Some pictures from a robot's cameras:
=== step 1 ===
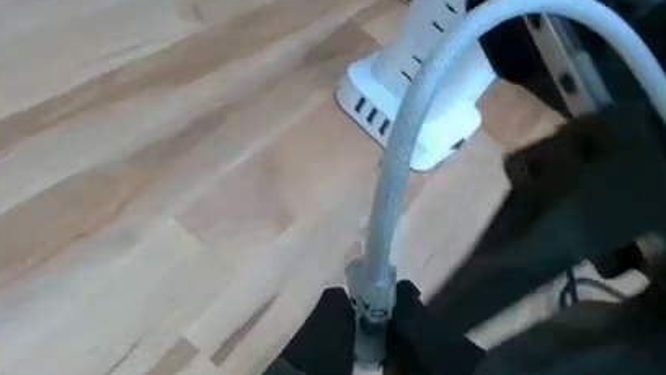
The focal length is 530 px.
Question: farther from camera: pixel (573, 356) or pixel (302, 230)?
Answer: pixel (302, 230)

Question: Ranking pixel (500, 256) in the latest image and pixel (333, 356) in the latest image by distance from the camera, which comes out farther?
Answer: pixel (500, 256) in the latest image

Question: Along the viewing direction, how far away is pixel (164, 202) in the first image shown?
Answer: 0.253m

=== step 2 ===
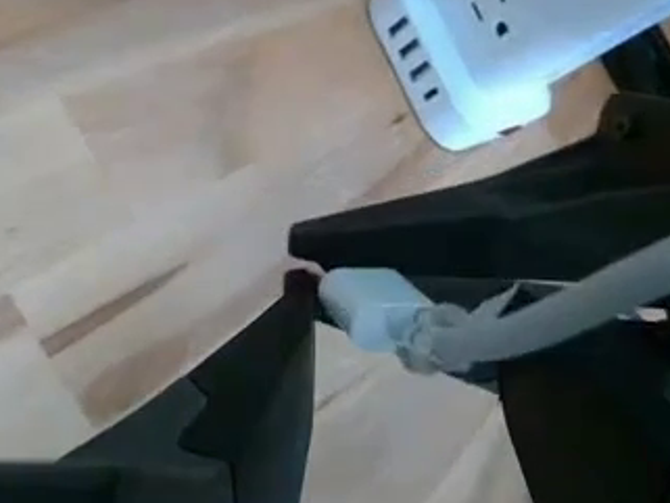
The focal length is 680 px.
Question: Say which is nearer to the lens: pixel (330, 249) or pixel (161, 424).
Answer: pixel (161, 424)

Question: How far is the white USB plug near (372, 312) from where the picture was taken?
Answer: 0.101m

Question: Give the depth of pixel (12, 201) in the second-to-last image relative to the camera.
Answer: 0.222m

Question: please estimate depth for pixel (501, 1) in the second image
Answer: 0.267m

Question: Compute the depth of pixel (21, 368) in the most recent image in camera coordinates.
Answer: 0.172m

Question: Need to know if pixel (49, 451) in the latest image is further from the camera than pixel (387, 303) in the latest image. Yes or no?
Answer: yes

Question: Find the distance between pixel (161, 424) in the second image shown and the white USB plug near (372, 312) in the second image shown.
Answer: 0.043m

